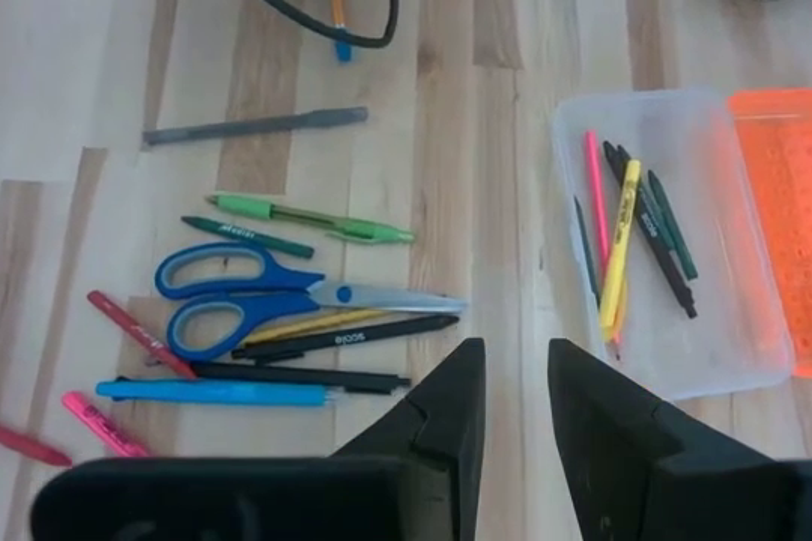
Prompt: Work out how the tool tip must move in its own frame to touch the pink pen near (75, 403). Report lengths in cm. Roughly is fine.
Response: left: 24 cm / down: 12 cm / forward: 14 cm

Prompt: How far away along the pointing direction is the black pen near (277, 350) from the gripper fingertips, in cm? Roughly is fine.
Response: 17 cm

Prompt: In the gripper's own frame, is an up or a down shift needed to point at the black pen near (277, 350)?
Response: down

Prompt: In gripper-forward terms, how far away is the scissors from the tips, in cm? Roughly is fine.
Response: 20 cm

